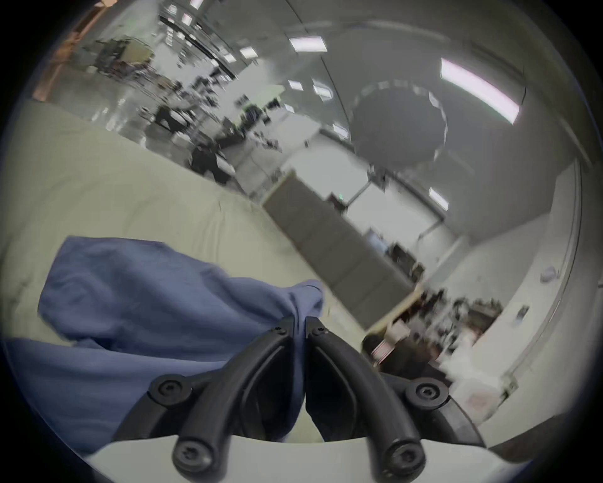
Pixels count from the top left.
Say the depth of the point at column 427, row 140.
[1] 0.97 metres [2] 1.50 metres
1
So how far away from us is the point at column 211, row 99 in this picture?
[1] 2.50 metres [2] 1.36 metres [3] 0.74 metres
1
what depth is the point at column 168, row 206 at
[1] 0.44 metres [2] 0.69 metres
1
depth of the point at column 243, row 194
[1] 2.96 metres [2] 1.50 metres
1
How far is the point at column 168, row 206 away from the point at column 438, row 199?
[1] 2.06 metres [2] 14.42 metres [3] 7.54 metres [4] 3.94 metres
3
Please tell me the depth of the point at column 438, row 199 as seen from the camera.
[1] 45.08 metres [2] 22.10 metres [3] 5.31 metres [4] 10.84 metres
3
Depth of the point at column 273, row 122 from the viewer?
[1] 1.45 metres [2] 3.10 metres [3] 0.68 metres [4] 6.64 metres
2
